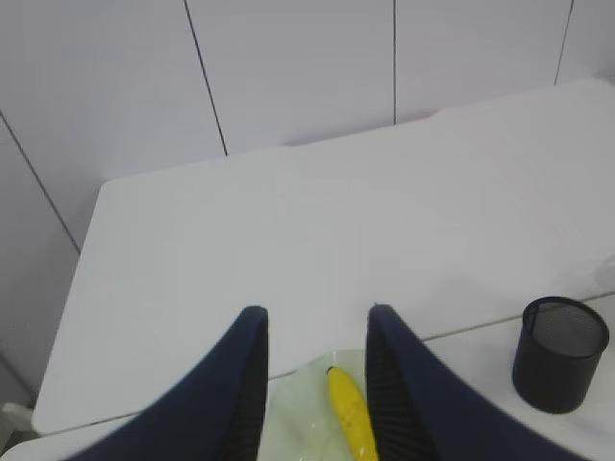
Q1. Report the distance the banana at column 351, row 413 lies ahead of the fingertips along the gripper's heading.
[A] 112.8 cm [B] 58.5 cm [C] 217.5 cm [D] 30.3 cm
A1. [D]

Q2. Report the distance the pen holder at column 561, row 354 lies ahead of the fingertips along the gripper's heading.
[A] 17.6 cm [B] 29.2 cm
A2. [B]

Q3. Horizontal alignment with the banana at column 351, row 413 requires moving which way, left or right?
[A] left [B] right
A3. [B]

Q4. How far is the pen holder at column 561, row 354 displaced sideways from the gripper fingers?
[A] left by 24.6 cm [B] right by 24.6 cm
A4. [B]

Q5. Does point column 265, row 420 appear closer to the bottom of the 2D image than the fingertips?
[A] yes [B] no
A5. [A]

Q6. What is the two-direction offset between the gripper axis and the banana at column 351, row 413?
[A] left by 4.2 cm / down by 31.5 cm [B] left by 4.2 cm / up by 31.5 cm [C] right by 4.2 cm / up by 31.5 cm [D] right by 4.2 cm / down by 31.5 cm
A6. [D]

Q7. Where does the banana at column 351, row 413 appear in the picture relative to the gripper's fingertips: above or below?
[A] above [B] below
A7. [B]

